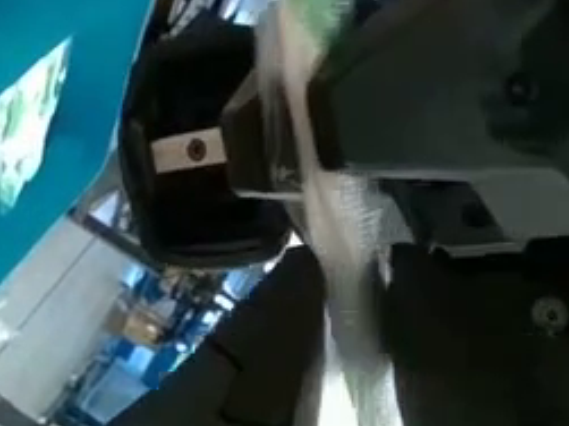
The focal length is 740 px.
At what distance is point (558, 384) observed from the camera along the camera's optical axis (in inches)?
2.61

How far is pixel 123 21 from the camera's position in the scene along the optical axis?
51.4 cm

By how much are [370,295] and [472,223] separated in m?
0.080

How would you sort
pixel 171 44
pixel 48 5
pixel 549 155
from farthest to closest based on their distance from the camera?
pixel 48 5
pixel 171 44
pixel 549 155

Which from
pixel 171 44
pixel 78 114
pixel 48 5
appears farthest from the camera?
pixel 78 114

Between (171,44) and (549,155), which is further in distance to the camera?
(171,44)

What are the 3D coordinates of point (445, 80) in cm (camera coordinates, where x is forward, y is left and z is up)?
(11.4, -2.5, 2.1)

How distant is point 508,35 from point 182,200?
0.107m

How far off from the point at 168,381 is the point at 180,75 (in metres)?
0.143

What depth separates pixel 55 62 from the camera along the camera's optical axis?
52.2cm

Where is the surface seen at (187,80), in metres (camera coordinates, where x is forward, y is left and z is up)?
(0.200, 0.026, 0.036)

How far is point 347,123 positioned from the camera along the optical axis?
10.5 cm

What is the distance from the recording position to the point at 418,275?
0.095m

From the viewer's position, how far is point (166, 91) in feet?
0.666

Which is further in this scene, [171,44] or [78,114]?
[78,114]

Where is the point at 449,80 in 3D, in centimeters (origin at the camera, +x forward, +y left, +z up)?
(11.5, -2.6, 2.1)

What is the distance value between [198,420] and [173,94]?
0.497ft

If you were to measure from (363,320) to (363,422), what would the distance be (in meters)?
0.016

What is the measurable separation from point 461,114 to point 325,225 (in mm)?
30

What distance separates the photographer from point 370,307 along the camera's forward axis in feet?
0.349

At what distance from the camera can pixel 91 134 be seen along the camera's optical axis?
24.99 inches

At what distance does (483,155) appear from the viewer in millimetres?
118

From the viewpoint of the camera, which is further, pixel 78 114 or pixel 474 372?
pixel 78 114
